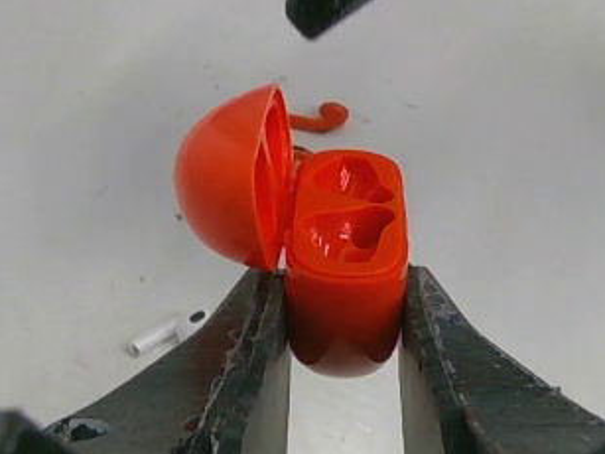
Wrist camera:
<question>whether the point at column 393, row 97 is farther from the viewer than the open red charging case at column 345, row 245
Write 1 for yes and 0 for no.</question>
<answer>1</answer>
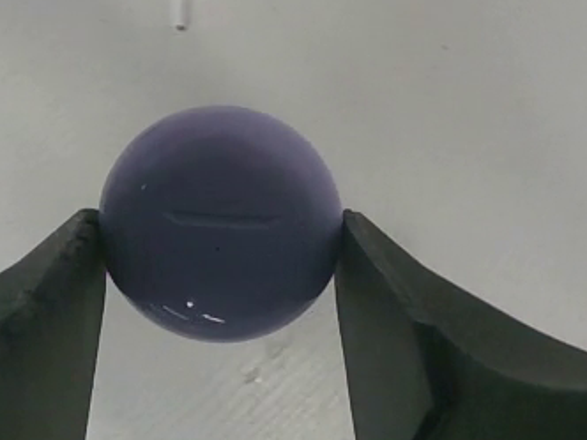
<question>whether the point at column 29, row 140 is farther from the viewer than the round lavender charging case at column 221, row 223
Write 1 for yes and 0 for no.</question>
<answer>1</answer>
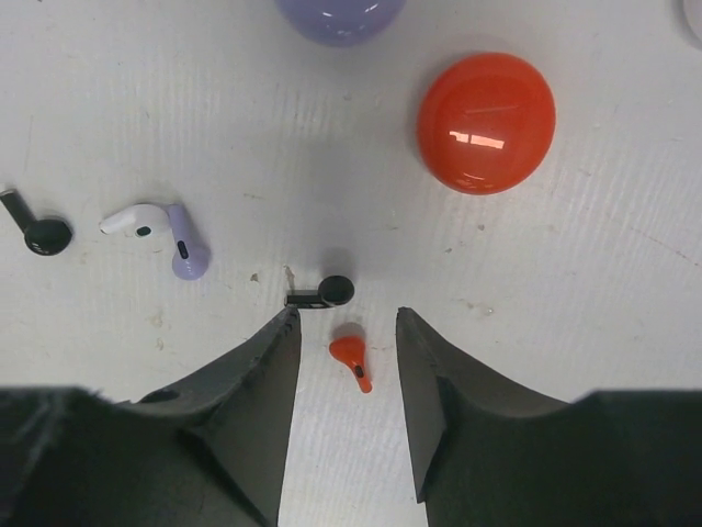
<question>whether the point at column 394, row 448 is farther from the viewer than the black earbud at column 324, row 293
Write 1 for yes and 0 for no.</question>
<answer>1</answer>
